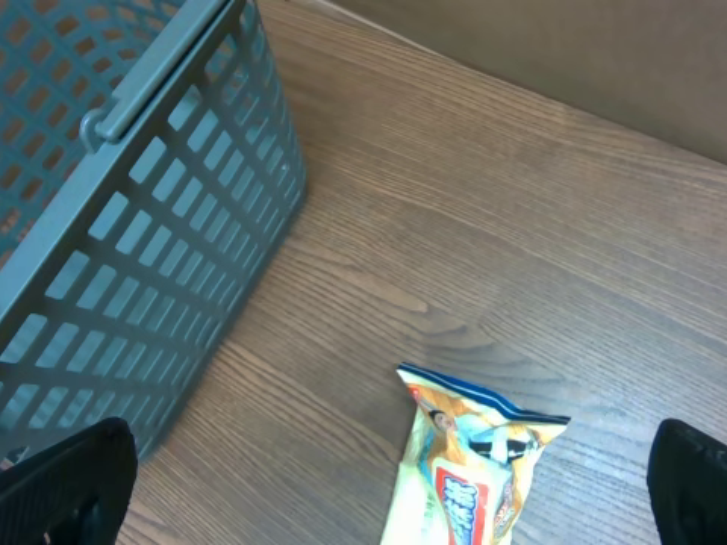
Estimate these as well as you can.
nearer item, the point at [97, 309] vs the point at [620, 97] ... point at [97, 309]
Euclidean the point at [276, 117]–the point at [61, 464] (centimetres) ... 32
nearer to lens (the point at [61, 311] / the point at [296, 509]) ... point at [61, 311]
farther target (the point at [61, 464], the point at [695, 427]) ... point at [695, 427]
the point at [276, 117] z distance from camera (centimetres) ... 37
